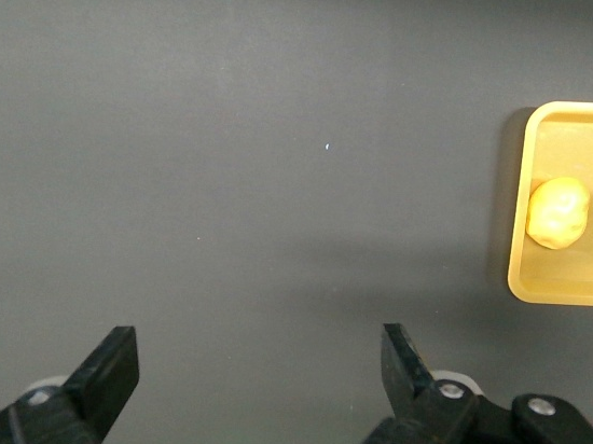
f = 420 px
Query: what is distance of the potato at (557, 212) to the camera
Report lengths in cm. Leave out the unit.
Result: 51.2
